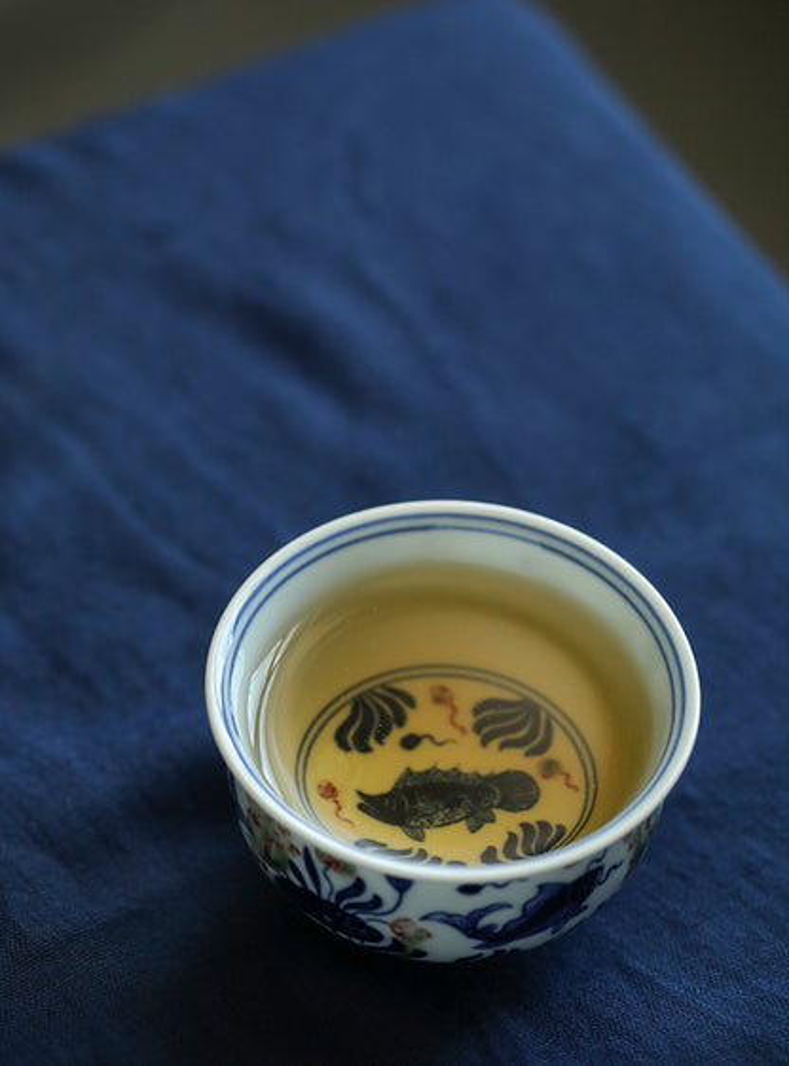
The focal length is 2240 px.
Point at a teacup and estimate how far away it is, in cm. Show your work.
Position in the image: (450, 725)
Edges: (207, 702), (693, 740)
Apparent size = sqrt((693 - 207)^2 + (740 - 702)^2) = 487 px
True size ≈ 7.2 cm
Distance from the camera = focal length * true size / apparent size = 2240 * 7.2 / 487 = 33.1 cm
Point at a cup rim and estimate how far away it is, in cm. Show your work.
Position in the image: (459, 871)
Edges: (205, 674), (695, 723)
Apparent size = sqrt((695 - 205)^2 + (723 - 674)^2) = 492 px
True size ≈ 6.7 cm
Distance from the camera = focal length * true size / apparent size = 2240 * 6.7 / 492 = 30.5 cm
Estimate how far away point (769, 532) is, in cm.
38.9
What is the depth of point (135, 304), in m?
0.432
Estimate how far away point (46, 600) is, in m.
0.381
